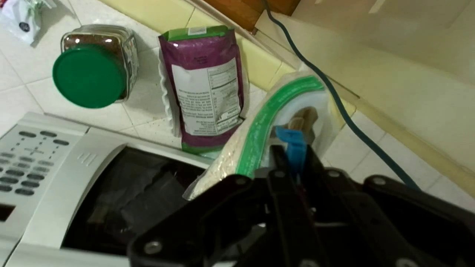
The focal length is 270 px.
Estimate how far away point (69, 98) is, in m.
0.289
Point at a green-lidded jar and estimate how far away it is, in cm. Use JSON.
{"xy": [89, 76], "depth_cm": 28.2}
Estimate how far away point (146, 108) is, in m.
0.434
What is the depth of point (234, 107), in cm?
41.5
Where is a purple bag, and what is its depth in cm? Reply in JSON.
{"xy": [204, 93], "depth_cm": 38.1}
